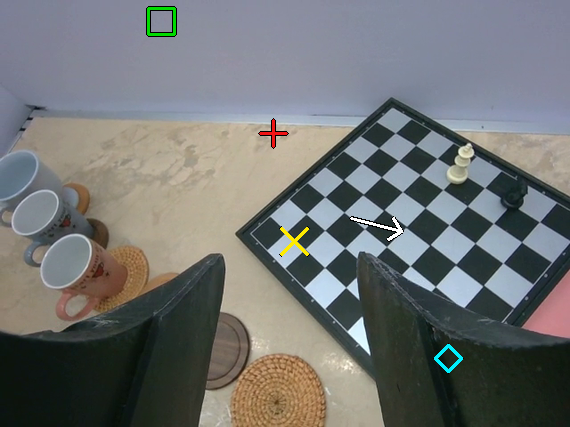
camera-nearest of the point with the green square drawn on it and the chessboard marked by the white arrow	the chessboard marked by the white arrow
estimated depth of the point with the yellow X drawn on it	45.2 cm
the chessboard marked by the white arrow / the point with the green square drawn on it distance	44.4 cm
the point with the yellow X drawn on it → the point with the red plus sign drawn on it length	20.9 cm
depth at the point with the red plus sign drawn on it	57.2 cm
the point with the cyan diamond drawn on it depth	6.3 cm
